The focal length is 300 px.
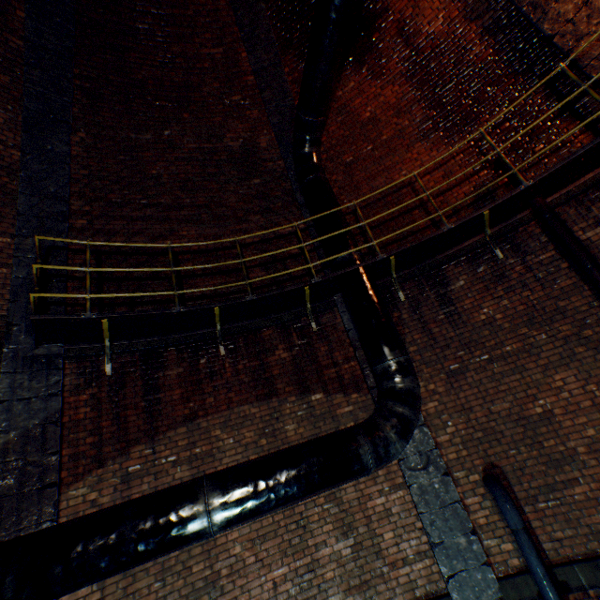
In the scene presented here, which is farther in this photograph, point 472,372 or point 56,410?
point 472,372

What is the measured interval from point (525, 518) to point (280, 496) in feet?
12.5

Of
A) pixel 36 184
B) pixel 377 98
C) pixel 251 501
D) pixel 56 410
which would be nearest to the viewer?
pixel 251 501

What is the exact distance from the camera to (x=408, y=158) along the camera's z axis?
6.51 m

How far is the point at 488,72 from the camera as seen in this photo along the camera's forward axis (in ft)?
18.7

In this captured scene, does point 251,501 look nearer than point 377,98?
Yes

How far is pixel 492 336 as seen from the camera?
17.3 feet

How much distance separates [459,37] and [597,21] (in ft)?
6.76

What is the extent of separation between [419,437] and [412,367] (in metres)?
1.30

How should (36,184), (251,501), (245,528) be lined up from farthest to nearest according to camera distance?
(36,184) > (245,528) > (251,501)

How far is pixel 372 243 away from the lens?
17.4ft

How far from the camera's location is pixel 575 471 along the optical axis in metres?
4.38

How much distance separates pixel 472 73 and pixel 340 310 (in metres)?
5.28

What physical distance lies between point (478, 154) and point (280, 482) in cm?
671

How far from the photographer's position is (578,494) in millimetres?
4301

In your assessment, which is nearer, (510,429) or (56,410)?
(56,410)

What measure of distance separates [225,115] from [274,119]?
3.66ft

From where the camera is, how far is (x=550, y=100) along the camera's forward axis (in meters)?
5.25

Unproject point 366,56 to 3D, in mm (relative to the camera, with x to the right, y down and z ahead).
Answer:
(1429, -5258, 6484)

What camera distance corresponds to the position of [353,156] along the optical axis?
22.4 feet

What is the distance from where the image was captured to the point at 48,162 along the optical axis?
5359mm

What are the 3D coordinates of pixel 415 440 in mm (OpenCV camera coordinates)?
(1912, 2314, 4953)

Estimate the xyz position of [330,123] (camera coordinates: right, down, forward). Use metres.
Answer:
(0.70, -4.05, 6.88)
